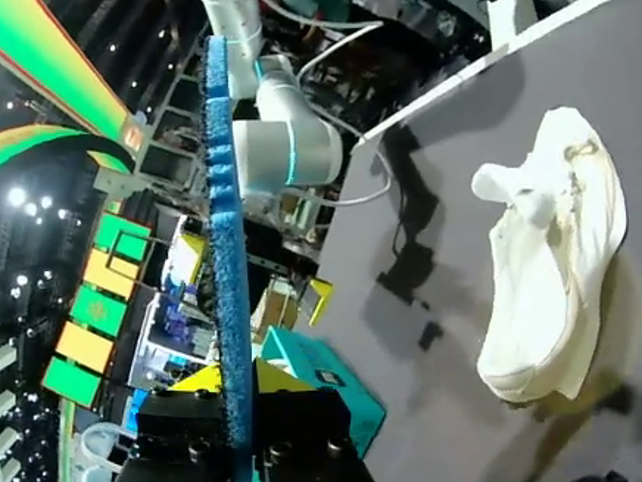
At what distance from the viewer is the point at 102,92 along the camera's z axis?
3.80 metres

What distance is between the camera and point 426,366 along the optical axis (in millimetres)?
402

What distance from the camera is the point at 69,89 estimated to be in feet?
10.14

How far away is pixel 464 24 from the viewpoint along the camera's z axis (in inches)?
61.27

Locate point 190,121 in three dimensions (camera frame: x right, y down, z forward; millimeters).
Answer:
(-974, -941, 2139)

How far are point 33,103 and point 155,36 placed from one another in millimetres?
3043

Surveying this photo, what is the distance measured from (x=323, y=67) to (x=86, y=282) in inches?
239.63

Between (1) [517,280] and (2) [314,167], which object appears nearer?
(1) [517,280]

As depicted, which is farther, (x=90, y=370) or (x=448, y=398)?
(x=90, y=370)

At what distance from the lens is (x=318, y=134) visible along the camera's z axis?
16.96 inches

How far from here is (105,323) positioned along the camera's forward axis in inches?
207.37

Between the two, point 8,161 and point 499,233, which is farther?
point 8,161

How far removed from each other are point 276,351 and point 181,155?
6.418ft

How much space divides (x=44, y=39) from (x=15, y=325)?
5.31 metres

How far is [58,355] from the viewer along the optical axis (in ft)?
15.44

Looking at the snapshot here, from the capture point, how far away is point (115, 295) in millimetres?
5388

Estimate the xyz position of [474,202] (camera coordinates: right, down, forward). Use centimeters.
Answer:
(23.4, -5.7, 42.6)
